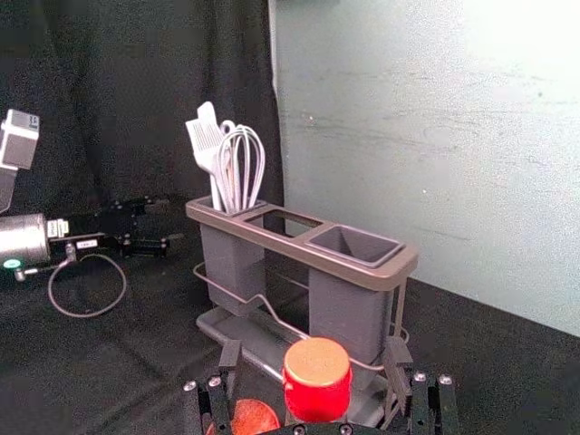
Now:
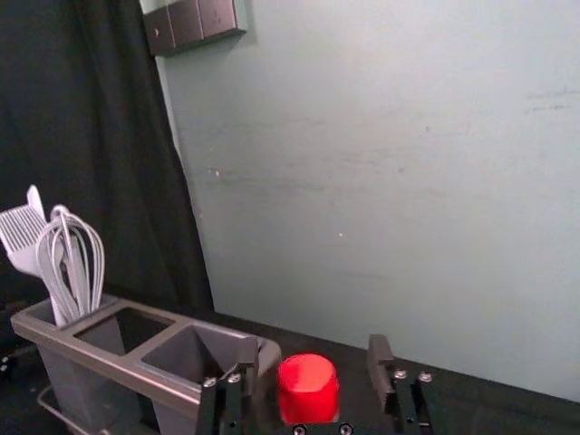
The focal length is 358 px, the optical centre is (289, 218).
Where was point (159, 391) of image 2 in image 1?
[328, 262]
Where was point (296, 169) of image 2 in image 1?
[391, 121]
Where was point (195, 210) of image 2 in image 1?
[282, 151]
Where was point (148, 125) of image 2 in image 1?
[252, 64]
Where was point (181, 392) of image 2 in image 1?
[349, 264]
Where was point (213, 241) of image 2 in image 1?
[295, 182]
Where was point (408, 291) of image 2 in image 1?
[482, 253]
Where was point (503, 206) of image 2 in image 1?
out of view
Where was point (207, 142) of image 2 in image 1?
[305, 86]
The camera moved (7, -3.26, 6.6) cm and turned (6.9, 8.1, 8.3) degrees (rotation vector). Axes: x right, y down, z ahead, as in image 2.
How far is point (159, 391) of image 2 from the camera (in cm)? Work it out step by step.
Same point in image 1: (328, 262)
Lens distortion: small
Corrected for the turn = (328, 262) rotated by (-6.9, -8.1, -8.3) degrees = (287, 304)
Parallax in x = 287 - 159 = 128 px
Pixels from centre = 287 - 289 = -2 px
Depth = (focal length * move right - pixels from centre * move ahead) / parallax = (358 * 7 - (-2) * 6.6) / 128 = (2506 - (-13.2)) / 128 = 2519.2 / 128 = 19.7 cm
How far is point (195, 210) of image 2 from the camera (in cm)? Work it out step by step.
Same point in image 1: (282, 151)
Lens distortion: small
Corrected for the turn = (282, 151) rotated by (-6.9, -8.1, -8.3) degrees = (225, 199)
Parallax in x = 225 - 195 = 30 px
Pixels from centre = 225 - 289 = -64 px
Depth = (focal length * move right - pixels from centre * move ahead) / parallax = (358 * 7 - (-64) * 6.6) / 30 = (2506 - (-422.4)) / 30 = 2928.4 / 30 = 97.6 cm
